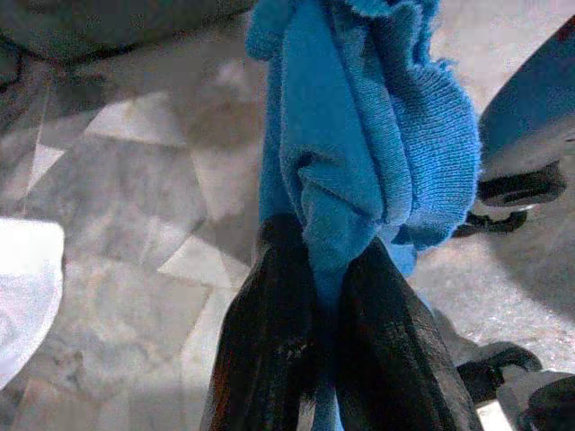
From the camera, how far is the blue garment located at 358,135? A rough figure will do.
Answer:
0.07 m
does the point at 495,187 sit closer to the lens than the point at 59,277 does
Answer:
Yep
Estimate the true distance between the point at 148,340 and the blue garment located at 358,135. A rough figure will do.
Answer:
0.83 m
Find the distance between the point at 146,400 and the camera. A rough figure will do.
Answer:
0.74 m
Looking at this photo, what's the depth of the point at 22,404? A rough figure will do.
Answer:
0.81 m
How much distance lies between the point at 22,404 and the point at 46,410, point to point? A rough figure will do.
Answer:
0.06 m
